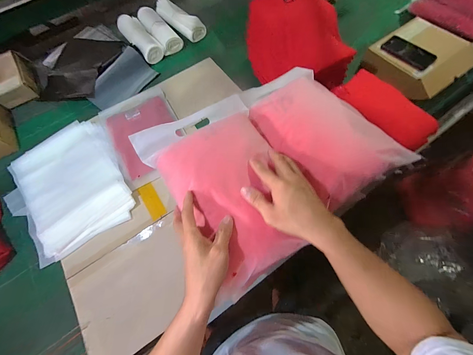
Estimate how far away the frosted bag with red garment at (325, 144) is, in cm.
44.6
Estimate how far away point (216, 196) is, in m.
0.36
